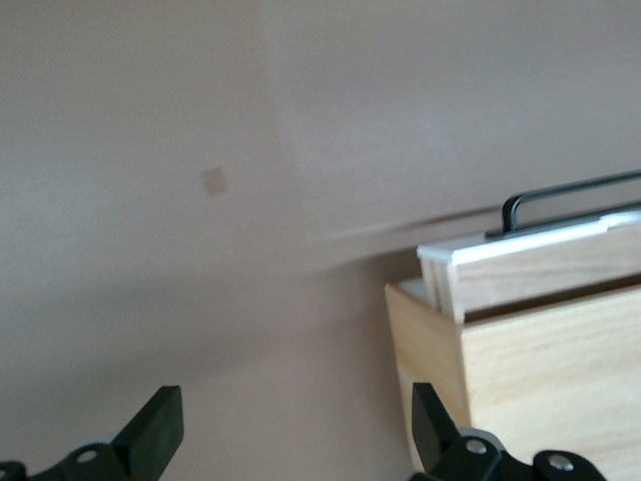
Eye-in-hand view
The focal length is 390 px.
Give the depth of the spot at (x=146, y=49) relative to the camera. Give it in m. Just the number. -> 0.433
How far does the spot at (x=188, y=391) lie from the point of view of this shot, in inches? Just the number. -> 18.3
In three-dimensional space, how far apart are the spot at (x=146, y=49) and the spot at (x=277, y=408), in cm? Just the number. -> 45.0
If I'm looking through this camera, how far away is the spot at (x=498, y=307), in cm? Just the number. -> 33.5
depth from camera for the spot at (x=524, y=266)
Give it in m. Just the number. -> 0.335
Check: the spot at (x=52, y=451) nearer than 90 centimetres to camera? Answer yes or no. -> yes
